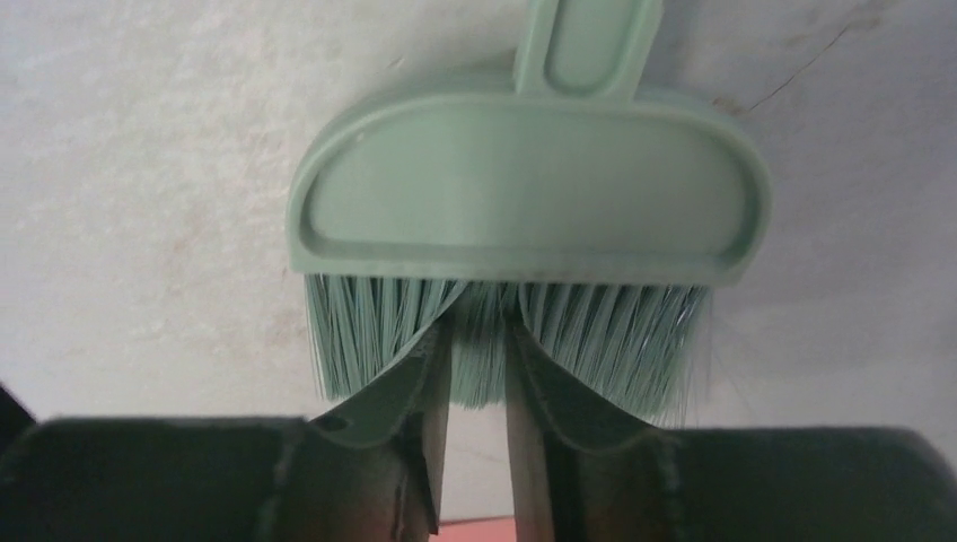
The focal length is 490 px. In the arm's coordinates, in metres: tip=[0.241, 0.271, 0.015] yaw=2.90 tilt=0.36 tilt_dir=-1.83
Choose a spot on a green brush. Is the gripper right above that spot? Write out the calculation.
Green brush: at (540, 197)
Going straight down, the gripper lands at: (477, 326)
Offset right in the picture ≈ 0.015 m
Offset up in the picture ≈ 0.045 m
Picture right, in the arm's axes = (cos(yaw), sin(yaw)) = (cos(2.90), sin(2.90)) = (-0.971, 0.239)
Picture up, in the arm's axes = (-sin(yaw), cos(yaw)) = (-0.239, -0.971)
Move = offset right × picture right + offset up × picture up = 0.015 × (-0.971, 0.239) + 0.045 × (-0.239, -0.971) = (-0.025, -0.040) m
New position = tip + move = (0.241, 0.271) + (-0.025, -0.040) = (0.216, 0.231) m
Distance to move = √((-0.025)² + (-0.040)²) = 0.047 m
Lined up (within 0.02 m)? 0.047 ≥ 0.02, so no
